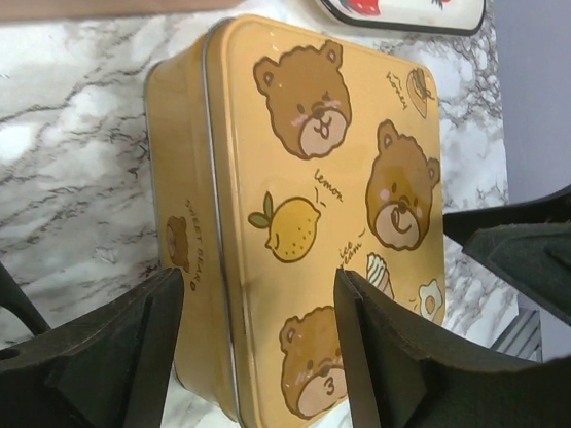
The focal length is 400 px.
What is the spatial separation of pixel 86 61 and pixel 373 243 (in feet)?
0.56

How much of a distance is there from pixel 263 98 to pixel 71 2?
0.283 feet

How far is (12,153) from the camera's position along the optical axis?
0.16m

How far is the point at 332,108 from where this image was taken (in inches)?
7.70

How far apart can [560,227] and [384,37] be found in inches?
8.39

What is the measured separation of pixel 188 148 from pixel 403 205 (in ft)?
0.45

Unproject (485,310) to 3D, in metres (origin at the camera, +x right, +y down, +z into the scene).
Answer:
(0.242, 0.117, 0.487)

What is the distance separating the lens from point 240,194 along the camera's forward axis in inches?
6.28

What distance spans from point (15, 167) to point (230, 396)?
133 mm

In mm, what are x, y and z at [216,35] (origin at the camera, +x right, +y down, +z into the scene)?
(-26, -67, 152)

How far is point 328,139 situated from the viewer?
193 millimetres

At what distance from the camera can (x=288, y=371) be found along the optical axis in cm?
17.8

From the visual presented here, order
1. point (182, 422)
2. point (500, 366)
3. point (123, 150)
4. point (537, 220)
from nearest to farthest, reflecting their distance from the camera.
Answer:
point (500, 366), point (123, 150), point (182, 422), point (537, 220)

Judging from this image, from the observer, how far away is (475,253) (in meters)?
0.20

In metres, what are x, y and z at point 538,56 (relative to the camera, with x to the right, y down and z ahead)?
(0.301, -0.187, 0.488)

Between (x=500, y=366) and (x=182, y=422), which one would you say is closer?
(x=500, y=366)

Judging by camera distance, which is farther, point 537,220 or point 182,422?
point 537,220

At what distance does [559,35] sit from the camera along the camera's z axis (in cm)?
47.1

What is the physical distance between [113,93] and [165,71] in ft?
0.10

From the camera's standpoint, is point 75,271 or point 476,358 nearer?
point 476,358

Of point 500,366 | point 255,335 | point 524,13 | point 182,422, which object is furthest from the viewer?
point 524,13

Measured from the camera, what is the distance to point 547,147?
50.9cm

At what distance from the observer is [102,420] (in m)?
0.08
